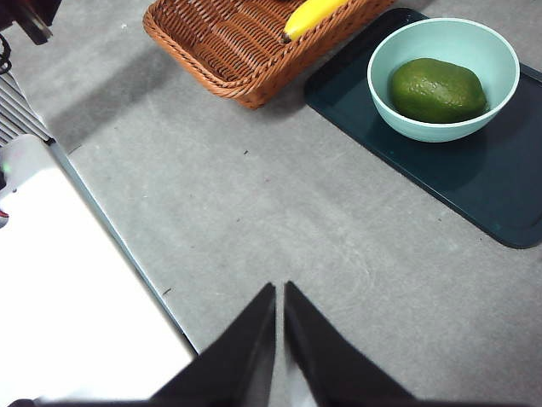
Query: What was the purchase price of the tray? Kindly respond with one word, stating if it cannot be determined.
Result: Unknown
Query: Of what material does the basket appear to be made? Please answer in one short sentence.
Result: The basket appears to be made of woven wicker or a similar material.
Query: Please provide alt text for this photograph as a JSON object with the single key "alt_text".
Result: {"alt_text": "A dark green avocado in a pale teal bowl on a dark tray, near a brown basket holding a yellow banana, on a grey surface."}
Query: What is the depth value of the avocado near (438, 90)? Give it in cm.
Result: 32.4
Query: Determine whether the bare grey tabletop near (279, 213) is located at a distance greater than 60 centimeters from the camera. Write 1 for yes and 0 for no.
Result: 0
